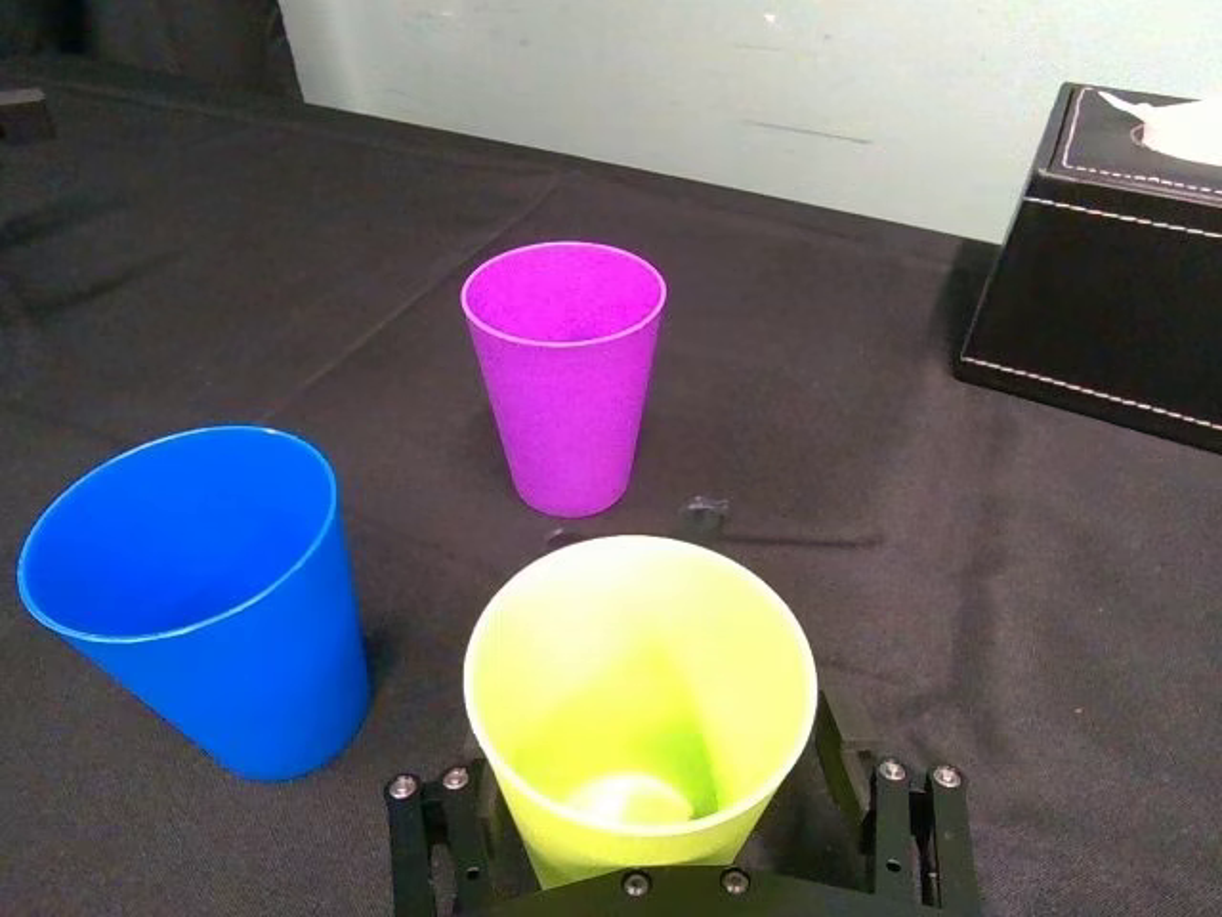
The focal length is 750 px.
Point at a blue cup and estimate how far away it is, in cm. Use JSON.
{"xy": [199, 602], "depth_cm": 20.7}
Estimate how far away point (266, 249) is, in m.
0.425
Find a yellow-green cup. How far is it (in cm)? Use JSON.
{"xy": [638, 698], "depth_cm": 17.7}
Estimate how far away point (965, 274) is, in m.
0.410
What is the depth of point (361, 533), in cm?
26.9
